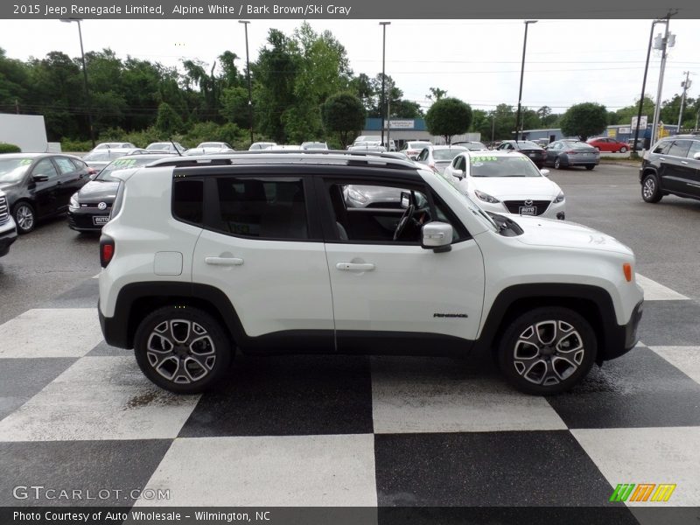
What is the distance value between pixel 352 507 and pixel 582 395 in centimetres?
216

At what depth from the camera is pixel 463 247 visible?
144 inches

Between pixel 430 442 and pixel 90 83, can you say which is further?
pixel 90 83

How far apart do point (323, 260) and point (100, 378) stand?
7.35 ft

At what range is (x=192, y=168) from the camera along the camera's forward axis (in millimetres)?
3844

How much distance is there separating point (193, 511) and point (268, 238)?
1828mm

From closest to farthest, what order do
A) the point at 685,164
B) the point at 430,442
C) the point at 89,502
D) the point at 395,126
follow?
1. the point at 89,502
2. the point at 430,442
3. the point at 685,164
4. the point at 395,126

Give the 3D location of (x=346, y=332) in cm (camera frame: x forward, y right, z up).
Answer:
(378, -2, -51)

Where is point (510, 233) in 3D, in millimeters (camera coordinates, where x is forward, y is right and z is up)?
(4031, 1265, 231)

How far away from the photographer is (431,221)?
3.72 m

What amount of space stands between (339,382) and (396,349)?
664mm

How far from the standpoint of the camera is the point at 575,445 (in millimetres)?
3279

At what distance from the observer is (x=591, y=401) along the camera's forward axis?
12.6 feet

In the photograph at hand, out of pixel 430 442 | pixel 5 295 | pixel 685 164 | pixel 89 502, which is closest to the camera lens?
pixel 89 502

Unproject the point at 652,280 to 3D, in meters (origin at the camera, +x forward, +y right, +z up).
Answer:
(6.94, 4.10, -0.24)

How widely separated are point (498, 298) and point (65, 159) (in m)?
12.2

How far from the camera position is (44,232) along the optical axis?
11.0 metres

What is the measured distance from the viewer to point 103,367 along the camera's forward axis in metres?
4.50

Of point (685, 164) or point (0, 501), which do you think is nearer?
point (0, 501)

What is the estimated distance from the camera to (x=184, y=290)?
3.73m

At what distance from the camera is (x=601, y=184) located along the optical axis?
774 inches

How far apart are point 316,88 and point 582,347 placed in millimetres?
62052

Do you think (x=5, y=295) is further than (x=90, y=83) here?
No
